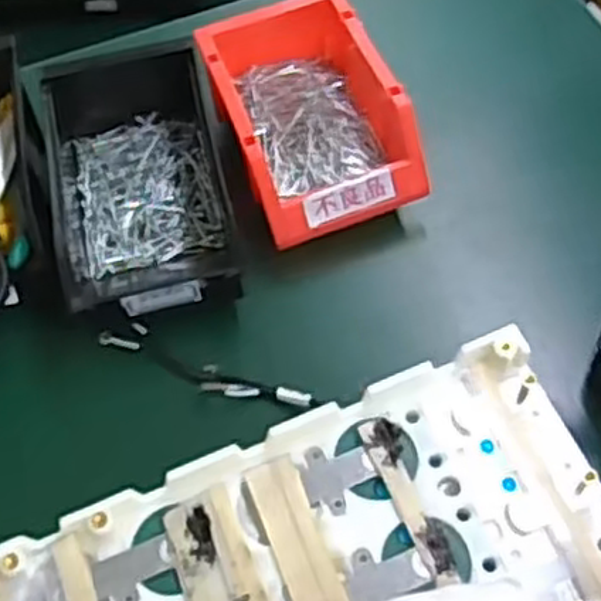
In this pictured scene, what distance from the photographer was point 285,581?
14.13 inches

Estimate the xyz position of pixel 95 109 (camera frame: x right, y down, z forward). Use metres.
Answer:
(-0.152, -0.142, 0.670)

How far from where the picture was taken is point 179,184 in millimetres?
629

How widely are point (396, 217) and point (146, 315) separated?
0.187 m

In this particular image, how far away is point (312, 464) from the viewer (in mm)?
381

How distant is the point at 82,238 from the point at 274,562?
318 millimetres

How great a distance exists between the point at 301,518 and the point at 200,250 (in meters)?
0.276

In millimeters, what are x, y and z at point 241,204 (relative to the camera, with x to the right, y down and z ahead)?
(-39, -64, 602)

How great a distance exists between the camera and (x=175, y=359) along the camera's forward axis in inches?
22.53

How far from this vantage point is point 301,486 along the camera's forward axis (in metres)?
0.373

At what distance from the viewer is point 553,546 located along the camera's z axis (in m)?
0.361

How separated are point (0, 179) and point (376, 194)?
24.8 centimetres

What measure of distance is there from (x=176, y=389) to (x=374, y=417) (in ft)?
0.676

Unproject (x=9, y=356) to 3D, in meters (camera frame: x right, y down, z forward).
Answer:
(-0.182, 0.033, 0.583)

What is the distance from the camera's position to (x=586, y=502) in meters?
0.366

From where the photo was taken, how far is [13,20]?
5.439 feet

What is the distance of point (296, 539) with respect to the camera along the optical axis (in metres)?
0.365
